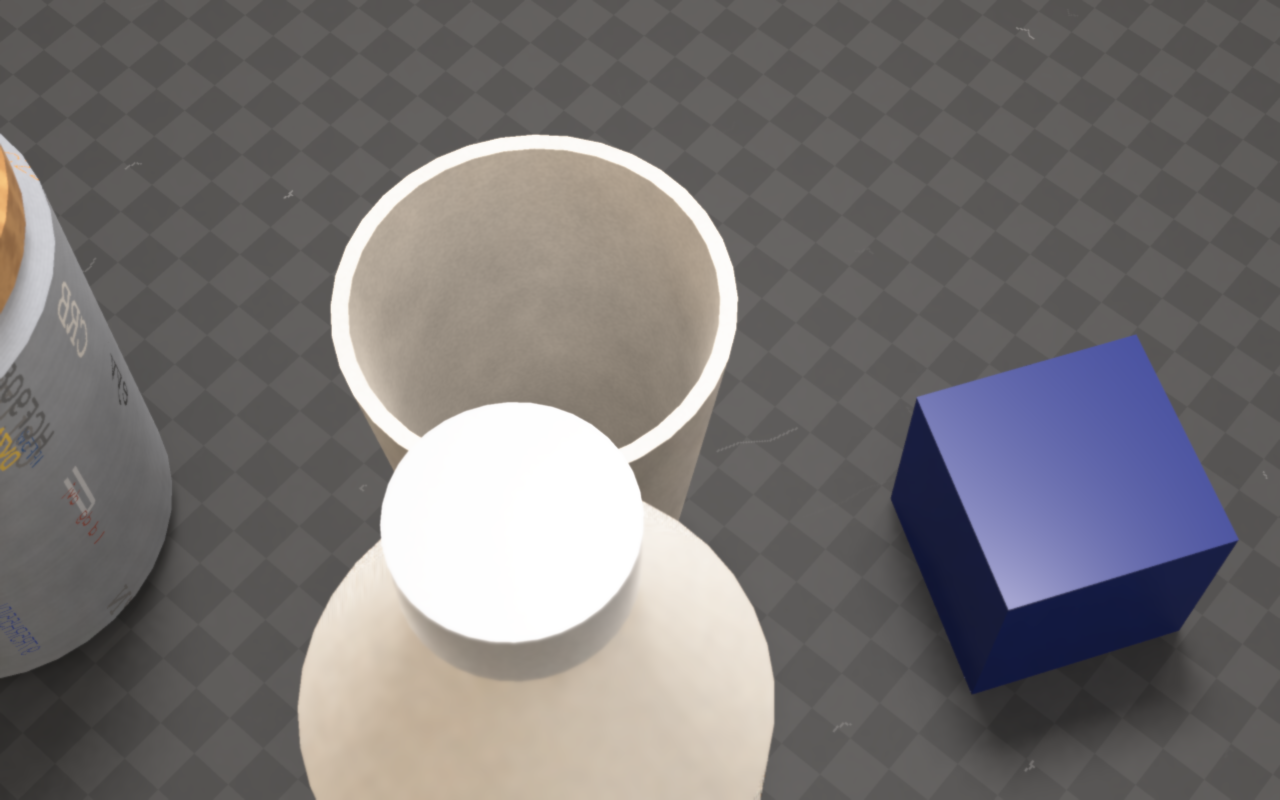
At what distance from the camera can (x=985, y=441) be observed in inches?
15.69

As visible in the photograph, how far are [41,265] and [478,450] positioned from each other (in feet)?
0.493

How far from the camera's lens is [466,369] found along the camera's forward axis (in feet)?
1.363

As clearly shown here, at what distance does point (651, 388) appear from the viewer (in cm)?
41.4

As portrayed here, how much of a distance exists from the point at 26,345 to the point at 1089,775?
0.232 metres

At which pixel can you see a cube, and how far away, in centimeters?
(1057, 513), 39.1 centimeters

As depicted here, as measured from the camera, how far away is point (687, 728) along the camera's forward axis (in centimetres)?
25.8

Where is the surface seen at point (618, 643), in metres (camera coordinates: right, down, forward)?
(-0.003, 0.030, 0.243)

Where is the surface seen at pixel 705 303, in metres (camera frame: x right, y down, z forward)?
(0.012, -0.018, 0.367)

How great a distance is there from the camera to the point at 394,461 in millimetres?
358

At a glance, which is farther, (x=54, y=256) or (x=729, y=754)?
(x=54, y=256)

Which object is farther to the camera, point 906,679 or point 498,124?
point 498,124

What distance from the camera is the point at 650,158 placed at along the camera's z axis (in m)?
0.490

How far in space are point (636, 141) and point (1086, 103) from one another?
11.4 cm

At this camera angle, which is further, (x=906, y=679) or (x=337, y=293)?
(x=906, y=679)

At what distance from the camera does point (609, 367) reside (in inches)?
16.58

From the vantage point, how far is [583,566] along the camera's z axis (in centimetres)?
22.4

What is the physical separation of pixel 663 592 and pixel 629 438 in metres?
0.183
